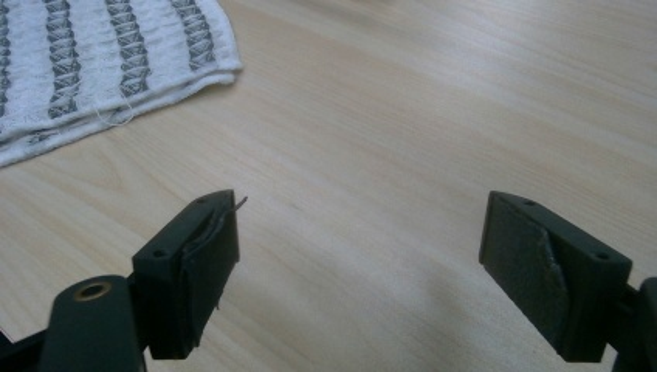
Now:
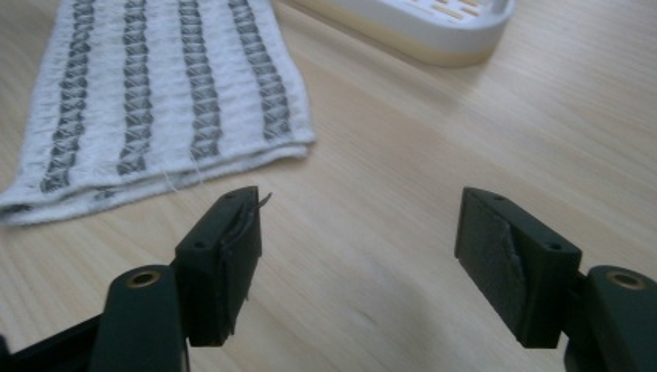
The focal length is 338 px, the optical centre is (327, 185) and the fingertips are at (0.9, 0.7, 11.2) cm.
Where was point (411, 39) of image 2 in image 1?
out of view
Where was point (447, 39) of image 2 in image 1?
out of view
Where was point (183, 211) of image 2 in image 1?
[120, 145]
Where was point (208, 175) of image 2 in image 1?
[140, 110]
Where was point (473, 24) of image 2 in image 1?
out of view
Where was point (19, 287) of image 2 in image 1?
out of view
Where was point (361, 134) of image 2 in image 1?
[285, 58]
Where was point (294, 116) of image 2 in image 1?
[219, 48]
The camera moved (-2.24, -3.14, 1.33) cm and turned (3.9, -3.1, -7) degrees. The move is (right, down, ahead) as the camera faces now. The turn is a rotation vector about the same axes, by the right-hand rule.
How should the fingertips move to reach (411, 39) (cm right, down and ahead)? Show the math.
Match in image 1: out of view, so can't triangulate
Depth ≈ 19.5 cm
Right of the camera = (x - centre x) × depth / focal length = (411 - 327) × 19.5 / 338 = 4.8 cm
Down from the camera = (y - centre y) × depth / focal length = (39 - 185) × 19.5 / 338 = -8.4 cm
Offset = (right, down, depth) - fingertips = (4.8, -8.4, 19.5) - (0.9, 0.7, 11.2) = (3.9, -9.1, 8.3) cm
Is that point where the fingertips would close? no
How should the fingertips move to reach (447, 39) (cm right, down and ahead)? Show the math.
Match in image 1: out of view, so can't triangulate
Depth ≈ 18.4 cm
Right of the camera = (x - centre x) × depth / focal length = (447 - 327) × 18.4 / 338 = 6.5 cm
Down from the camera = (y - centre y) × depth / focal length = (39 - 185) × 18.4 / 338 = -7.9 cm
Offset = (right, down, depth) - fingertips = (6.5, -7.9, 18.4) - (0.9, 0.7, 11.2) = (5.6, -8.6, 7.2) cm
Is that point where the fingertips would close? no
